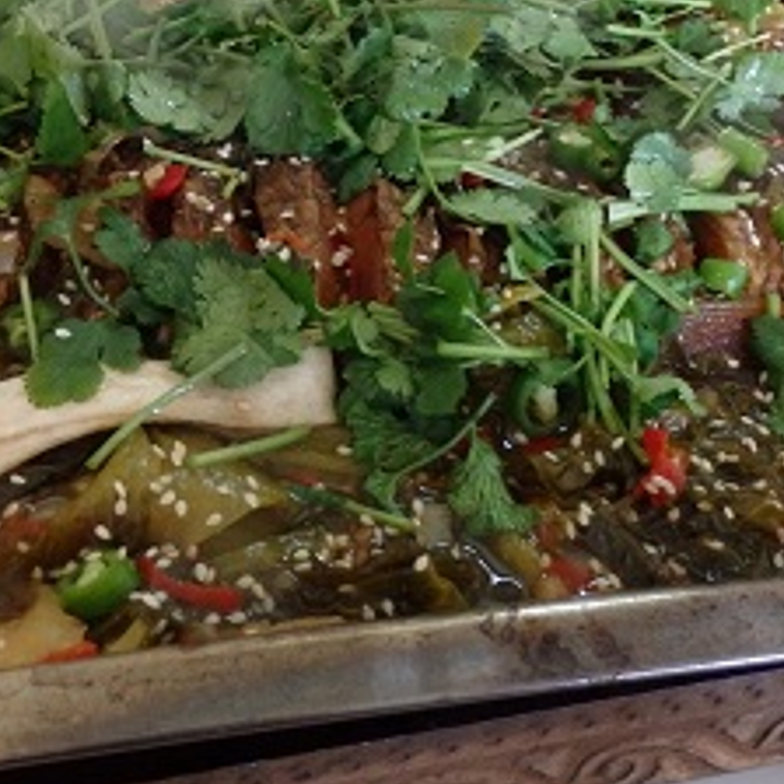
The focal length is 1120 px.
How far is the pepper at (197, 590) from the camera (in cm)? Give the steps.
Endpoints: (138, 569), (242, 605)
Real size ≈ 2.1 cm
Size in the image = √((242 − 138)² + (605 − 569)²) = 110 px
Distance = focal length × real size ÷ size in the image = 1120 × 2.1 ÷ 110 = 21.4 cm
